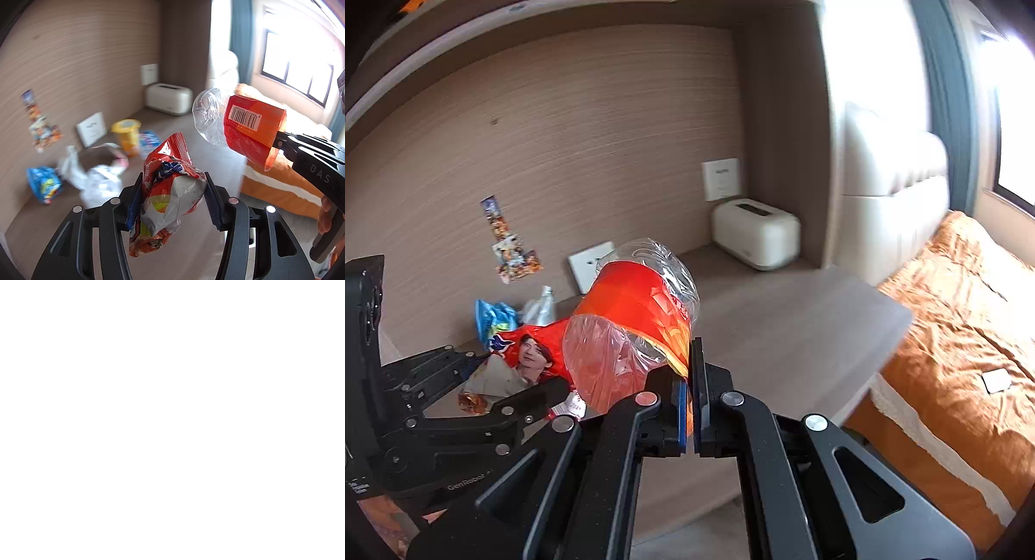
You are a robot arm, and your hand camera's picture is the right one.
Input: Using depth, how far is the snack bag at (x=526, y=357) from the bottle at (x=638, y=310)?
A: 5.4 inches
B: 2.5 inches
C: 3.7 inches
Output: C
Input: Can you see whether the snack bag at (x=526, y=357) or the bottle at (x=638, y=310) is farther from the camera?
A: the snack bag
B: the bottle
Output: A
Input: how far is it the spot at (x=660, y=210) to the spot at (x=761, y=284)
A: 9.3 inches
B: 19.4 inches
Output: A
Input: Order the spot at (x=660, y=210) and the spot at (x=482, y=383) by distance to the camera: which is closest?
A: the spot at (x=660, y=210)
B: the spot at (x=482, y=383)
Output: B
